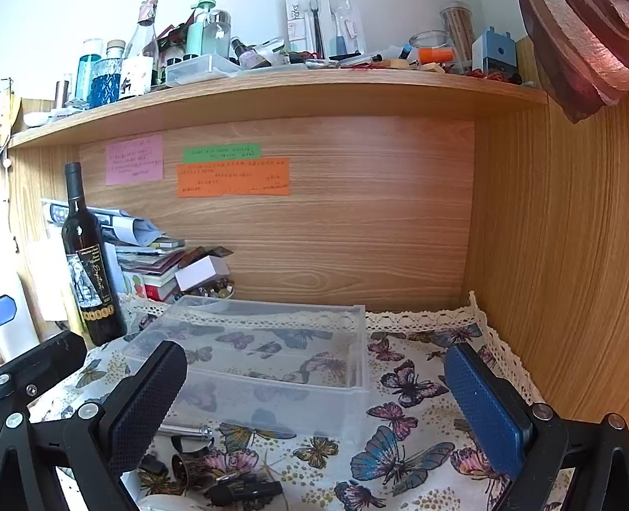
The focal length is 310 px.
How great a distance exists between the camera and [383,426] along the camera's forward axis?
27.3cm

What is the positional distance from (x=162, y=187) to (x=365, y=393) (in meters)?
0.49

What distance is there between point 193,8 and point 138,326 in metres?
0.54

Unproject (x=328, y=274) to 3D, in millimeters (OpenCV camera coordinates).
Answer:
(24, 33, 536)

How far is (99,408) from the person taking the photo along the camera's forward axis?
0.196ft

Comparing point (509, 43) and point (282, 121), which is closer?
point (509, 43)

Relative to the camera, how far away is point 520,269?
321mm

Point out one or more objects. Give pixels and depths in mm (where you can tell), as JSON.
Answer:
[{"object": "wooden wall", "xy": [597, 278]}, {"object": "black clip", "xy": [243, 491], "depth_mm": 191}, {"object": "butterfly cloth", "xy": [402, 429], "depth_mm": 267}, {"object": "clear plastic box", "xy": [268, 349]}]

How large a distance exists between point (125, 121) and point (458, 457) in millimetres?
538

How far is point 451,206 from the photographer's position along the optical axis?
1.583ft

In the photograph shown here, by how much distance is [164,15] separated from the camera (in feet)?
1.37

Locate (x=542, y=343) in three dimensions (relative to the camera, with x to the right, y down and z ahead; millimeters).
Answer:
(252, 96, 260)

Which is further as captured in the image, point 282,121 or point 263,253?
point 263,253

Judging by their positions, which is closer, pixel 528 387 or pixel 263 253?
pixel 528 387

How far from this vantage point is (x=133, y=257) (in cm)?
42.7

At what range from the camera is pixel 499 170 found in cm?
36.9

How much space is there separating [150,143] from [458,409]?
631 millimetres

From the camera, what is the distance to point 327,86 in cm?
26.7
